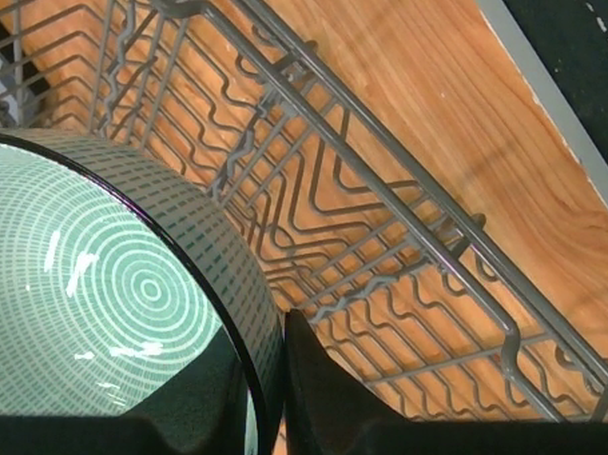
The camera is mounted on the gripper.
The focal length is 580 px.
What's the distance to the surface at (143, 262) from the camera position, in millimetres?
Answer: 152 mm
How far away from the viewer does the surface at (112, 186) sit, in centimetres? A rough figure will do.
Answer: 10 cm
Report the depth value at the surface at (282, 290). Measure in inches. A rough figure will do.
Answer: 19 in
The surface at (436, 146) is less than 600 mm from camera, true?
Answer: Yes
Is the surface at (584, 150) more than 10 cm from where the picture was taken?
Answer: Yes
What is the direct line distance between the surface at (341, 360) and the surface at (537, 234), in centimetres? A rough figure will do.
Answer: 25 cm
